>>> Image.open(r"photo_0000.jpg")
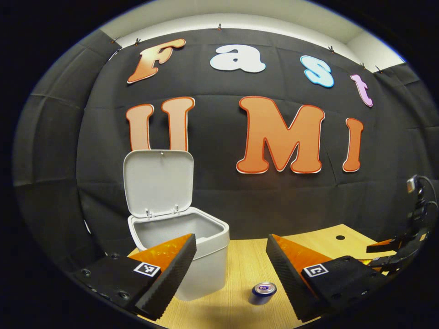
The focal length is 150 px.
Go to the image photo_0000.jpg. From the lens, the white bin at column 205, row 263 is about 27cm away.
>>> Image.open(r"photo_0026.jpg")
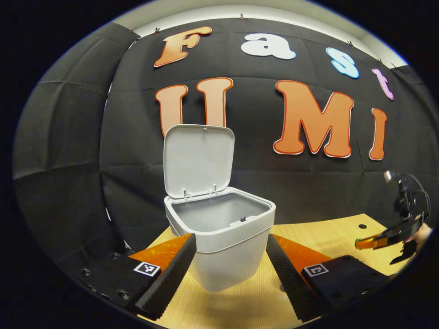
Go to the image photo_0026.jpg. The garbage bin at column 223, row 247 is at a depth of 23cm.
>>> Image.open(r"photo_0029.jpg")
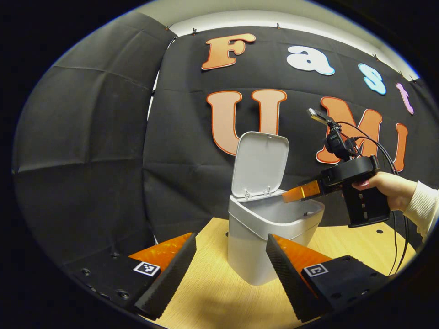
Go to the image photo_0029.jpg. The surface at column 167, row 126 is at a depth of 66cm.
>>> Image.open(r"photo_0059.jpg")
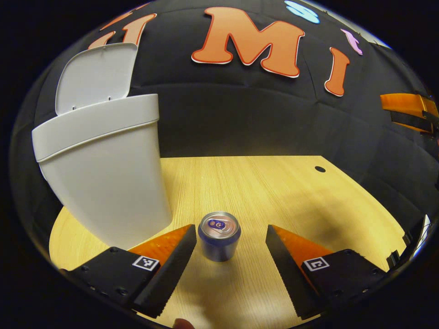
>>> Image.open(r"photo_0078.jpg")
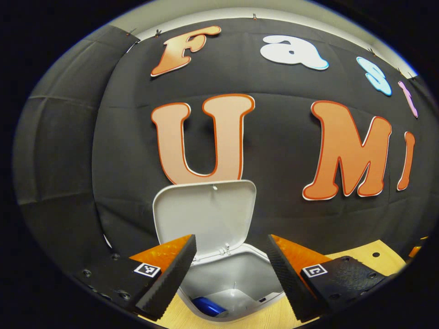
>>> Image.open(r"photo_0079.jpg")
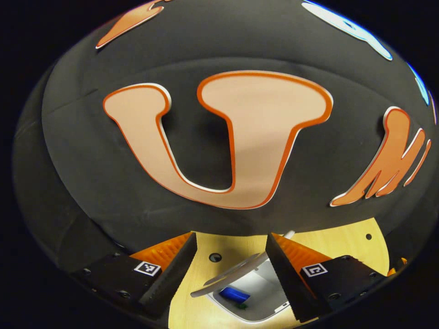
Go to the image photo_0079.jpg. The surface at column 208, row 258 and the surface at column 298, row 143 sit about 63cm from each other.
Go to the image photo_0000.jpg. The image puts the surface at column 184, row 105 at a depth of 50cm.
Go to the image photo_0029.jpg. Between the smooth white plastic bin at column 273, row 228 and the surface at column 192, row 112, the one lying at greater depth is the surface at column 192, row 112.
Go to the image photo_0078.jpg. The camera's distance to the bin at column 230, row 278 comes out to 32cm.
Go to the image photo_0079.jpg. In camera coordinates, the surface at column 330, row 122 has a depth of 18cm.
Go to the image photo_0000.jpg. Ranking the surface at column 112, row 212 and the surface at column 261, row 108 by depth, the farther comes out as the surface at column 112, row 212.
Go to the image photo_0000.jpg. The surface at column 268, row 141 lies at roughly 53cm from the camera.
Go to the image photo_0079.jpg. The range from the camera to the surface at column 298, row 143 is 21cm.
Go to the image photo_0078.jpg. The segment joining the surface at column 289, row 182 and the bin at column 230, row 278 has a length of 39cm.
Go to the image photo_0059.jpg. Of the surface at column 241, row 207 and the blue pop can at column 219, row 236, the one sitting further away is the surface at column 241, row 207.
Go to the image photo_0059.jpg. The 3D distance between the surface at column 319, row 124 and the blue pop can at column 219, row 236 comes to 68cm.
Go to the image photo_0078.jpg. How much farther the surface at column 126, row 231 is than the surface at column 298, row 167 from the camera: 14cm.
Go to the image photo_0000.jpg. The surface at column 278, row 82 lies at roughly 51cm from the camera.
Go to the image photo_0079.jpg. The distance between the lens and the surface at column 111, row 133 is 24cm.
